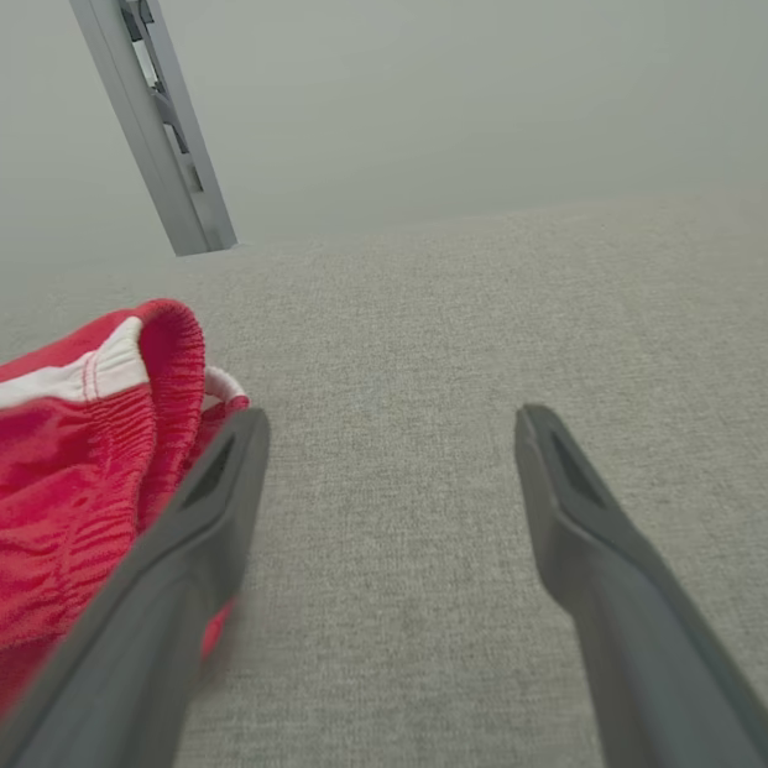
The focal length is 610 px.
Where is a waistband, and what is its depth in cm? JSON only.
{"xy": [161, 411], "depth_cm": 18.1}
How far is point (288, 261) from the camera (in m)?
0.35
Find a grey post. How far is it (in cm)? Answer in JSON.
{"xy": [136, 63], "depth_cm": 57.4}
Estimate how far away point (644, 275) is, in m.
0.27
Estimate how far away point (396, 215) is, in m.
0.66
